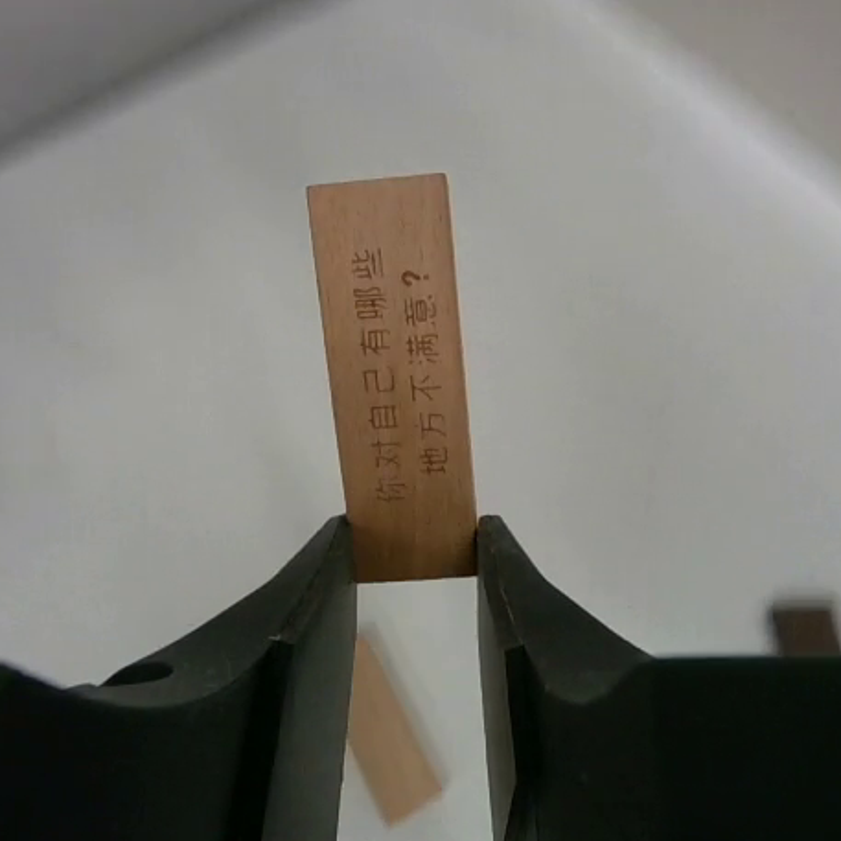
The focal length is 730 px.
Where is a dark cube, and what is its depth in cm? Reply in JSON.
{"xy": [810, 628], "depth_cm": 37.9}
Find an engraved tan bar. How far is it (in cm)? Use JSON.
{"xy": [392, 361], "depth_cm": 13.4}
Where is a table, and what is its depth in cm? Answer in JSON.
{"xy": [74, 416], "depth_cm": 47.6}
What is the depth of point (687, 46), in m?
0.525
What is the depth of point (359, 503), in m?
0.139
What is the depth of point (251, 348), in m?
0.490
